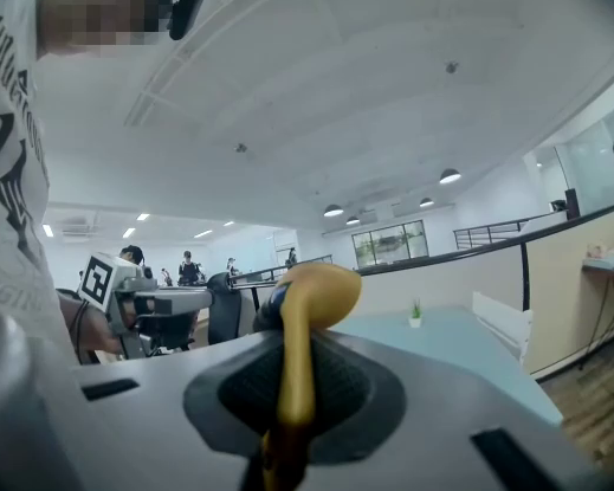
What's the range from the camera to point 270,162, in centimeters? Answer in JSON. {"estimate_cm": 393.2}
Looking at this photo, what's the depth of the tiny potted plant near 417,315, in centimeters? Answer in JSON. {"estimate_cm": 71.8}
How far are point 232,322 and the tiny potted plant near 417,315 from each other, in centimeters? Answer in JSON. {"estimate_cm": 116.5}
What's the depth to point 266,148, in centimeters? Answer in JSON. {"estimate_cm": 344.4}
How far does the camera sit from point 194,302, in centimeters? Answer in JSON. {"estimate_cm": 20.9}
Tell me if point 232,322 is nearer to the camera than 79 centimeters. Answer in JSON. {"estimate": false}
